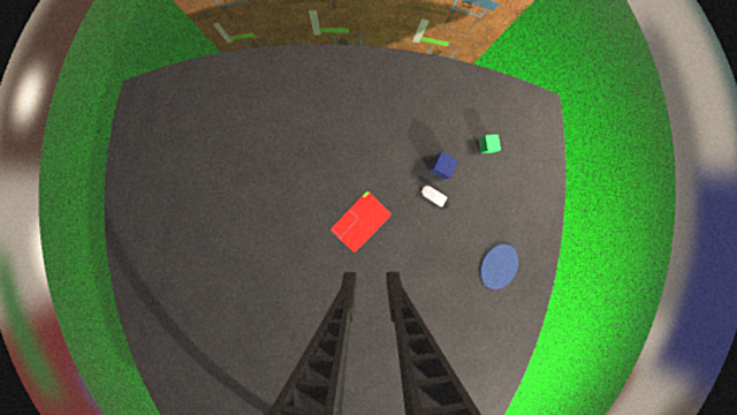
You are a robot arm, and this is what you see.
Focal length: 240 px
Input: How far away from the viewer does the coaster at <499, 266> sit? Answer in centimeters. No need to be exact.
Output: 40 centimeters
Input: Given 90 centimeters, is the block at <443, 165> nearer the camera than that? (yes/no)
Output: yes
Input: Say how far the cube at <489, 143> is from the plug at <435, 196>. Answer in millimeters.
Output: 134 millimeters
